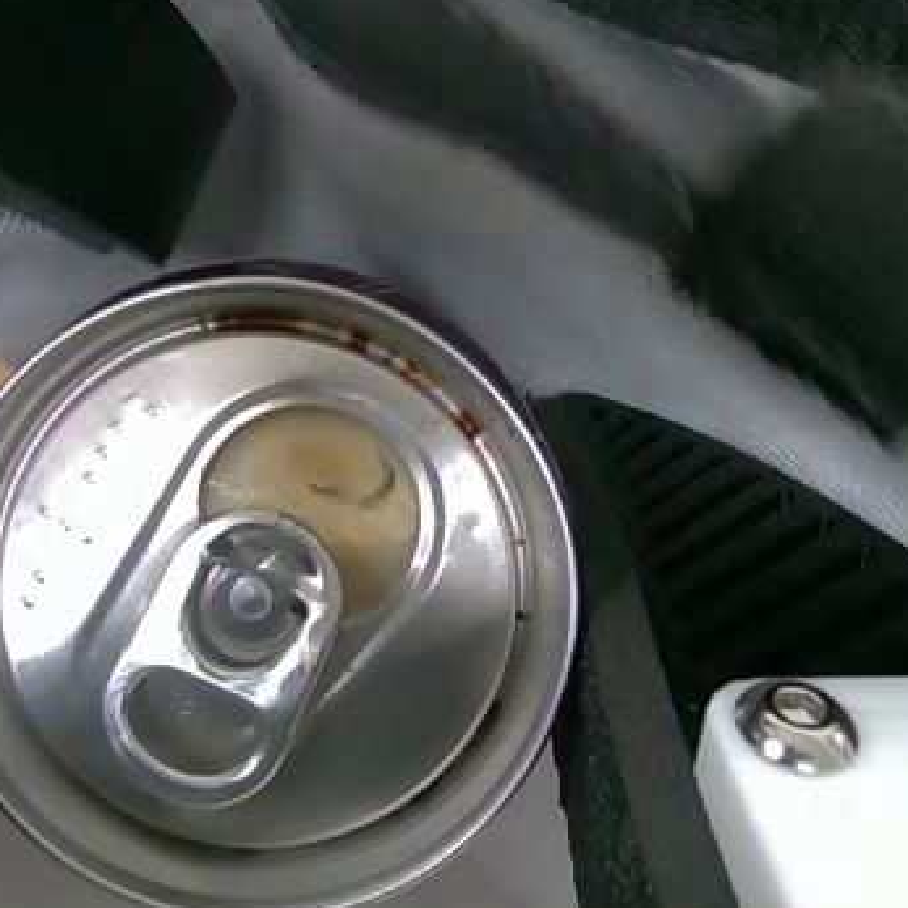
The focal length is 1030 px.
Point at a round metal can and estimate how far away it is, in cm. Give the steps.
Location: (249, 605)
Edges: (132, 293), (373, 898)
Apparent size = sqrt((373 - 132)^2 + (898 - 293)^2) = 651 px
Physical size ≈ 5.3 cm
Distance from the camera = focal length * physical size / apparent size = 1030 * 5.3 / 651 = 8.4 cm
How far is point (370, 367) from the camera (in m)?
0.087
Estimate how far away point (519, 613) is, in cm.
8.6
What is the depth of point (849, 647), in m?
0.078
